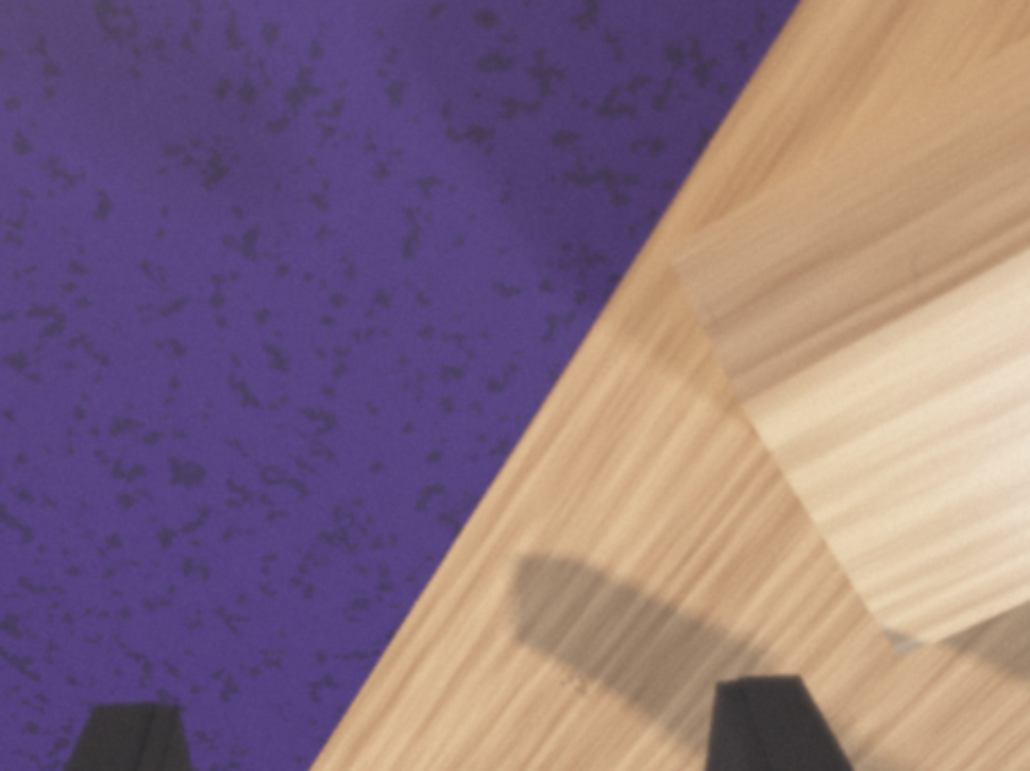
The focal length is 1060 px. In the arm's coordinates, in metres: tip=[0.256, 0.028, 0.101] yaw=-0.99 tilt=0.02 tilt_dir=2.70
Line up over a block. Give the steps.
Block: at (974, 323)
Where the gripper would land: (445, 440)
Gap right in the picture ≈ 0.045 m
Gap up in the picture ≈ 0.032 m
Picture right, in the arm's axes = (cos(yaw), sin(yaw)) = (cos(-0.99), sin(-0.99)) = (0.549, -0.836)
Picture up, in the arm's axes = (-sin(yaw), cos(yaw)) = (0.836, 0.549)
Move = gap right × picture right + gap up × picture up = 0.045 × (0.549, -0.836) + 0.032 × (0.836, 0.549) = (0.051, -0.020) m
New position = tip + move = (0.256, 0.028) + (0.051, -0.020) = (0.307, 0.008) m
Length of the move = √(0.051² + (-0.020)²) = 0.055 m
Lined up to begin with (within 0.02 m)? 0.055 ≥ 0.02, so no
